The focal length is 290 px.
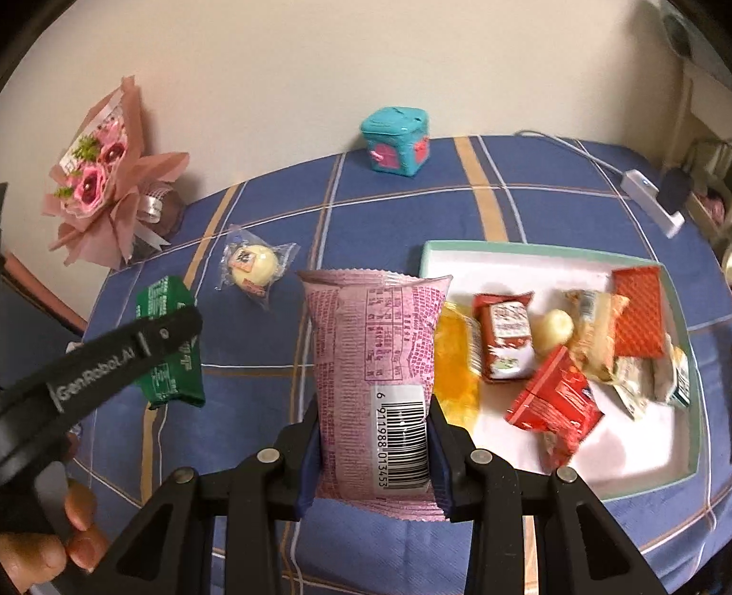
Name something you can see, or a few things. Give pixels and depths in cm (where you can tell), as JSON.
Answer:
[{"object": "teal box", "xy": [396, 140], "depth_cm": 34.7}, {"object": "tray", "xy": [670, 474]}]

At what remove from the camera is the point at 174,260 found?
45.2 centimetres

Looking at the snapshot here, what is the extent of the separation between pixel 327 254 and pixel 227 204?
0.291m

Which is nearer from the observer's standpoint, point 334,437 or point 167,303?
point 334,437

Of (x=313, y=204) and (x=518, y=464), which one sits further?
(x=313, y=204)

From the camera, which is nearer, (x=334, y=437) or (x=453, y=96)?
(x=334, y=437)

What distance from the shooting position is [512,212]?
0.317 metres

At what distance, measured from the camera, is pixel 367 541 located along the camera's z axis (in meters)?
0.176

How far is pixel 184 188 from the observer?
1.732ft

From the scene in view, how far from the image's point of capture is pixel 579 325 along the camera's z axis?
0.193 meters

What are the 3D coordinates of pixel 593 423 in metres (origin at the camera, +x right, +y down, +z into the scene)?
(0.180, 0.095, 0.163)

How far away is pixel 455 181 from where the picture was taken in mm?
369

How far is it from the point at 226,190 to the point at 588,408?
0.657 m

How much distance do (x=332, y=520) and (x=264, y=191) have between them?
1.628 ft

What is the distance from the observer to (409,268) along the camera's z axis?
0.308m

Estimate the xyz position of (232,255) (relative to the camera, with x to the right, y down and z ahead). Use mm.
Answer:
(-160, -53, 325)

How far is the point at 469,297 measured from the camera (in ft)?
0.892

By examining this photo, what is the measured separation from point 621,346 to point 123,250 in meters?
0.693
